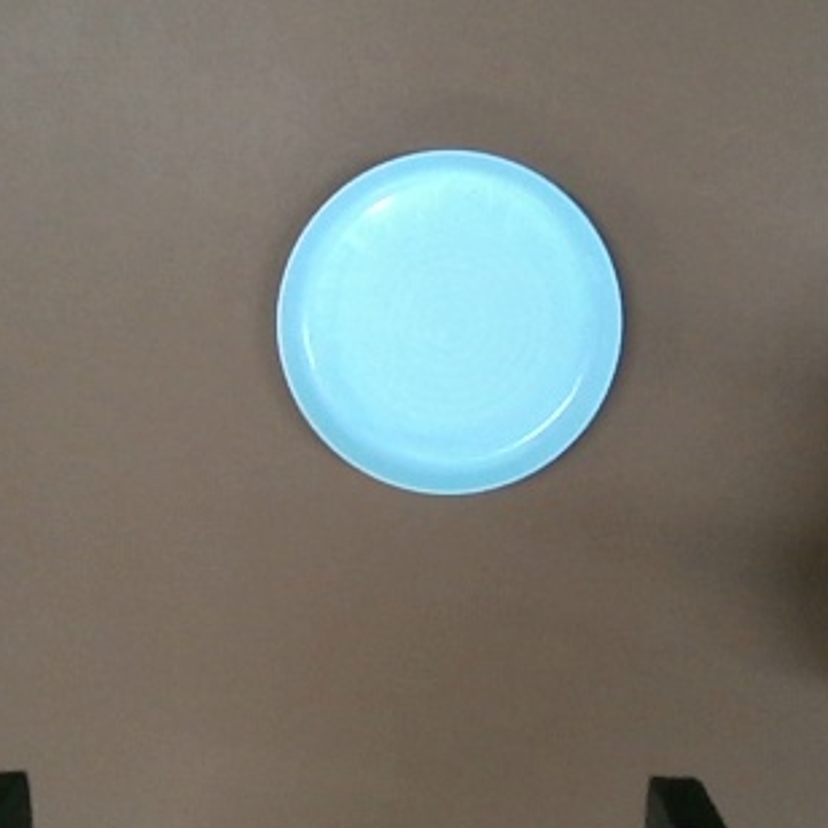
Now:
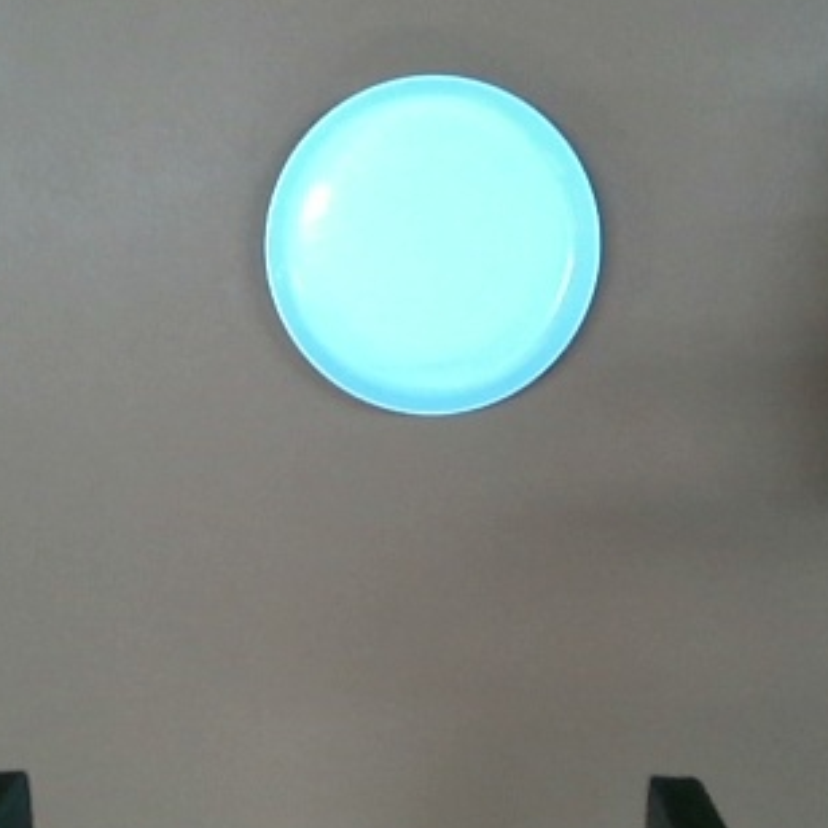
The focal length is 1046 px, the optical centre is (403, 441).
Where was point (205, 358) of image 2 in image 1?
[199, 376]
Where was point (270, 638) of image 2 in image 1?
[202, 660]
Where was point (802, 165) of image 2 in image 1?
out of view
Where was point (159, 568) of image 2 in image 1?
[109, 568]
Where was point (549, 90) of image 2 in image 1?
[604, 193]
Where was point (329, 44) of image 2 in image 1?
[393, 94]
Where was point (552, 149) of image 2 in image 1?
[591, 256]
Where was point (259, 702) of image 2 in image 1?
[177, 718]
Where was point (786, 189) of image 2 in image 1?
[818, 349]
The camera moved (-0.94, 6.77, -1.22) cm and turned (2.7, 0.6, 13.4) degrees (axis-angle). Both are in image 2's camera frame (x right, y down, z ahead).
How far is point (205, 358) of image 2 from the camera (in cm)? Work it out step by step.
Match in image 1: (199, 376)
Lens distortion: small
Without the rotation = (199, 376) rotated by (-2.7, -0.6, -13.4) degrees = (184, 475)
Shift in y = 475 − 358 = 117 px
Pixels from centre = 475 − 441 = 34 px
Depth = (focal length × move down − pixels from centre × move ahead) / shift = (1046 × 6.77 − 34 × (-1.22)) / 117 = (7081.42 − (-41.48)) / 117 = 7122.9 / 117 = 60.9 cm
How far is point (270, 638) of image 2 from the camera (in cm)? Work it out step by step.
Match in image 1: (202, 660)
Lens distortion: small
Without the rotation = (202, 660) rotated by (-2.7, -0.6, -13.4) degrees = (251, 755)
Shift in y = 755 − 638 = 117 px
Pixels from centre = 755 − 441 = 314 px
Depth = (focal length × move down − pixels from centre × move ahead) / shift = (1046 × 6.77 − 314 × (-1.22)) / 117 = (7081.42 − (-383.08)) / 117 = 7464.5 / 117 = 63.8 cm
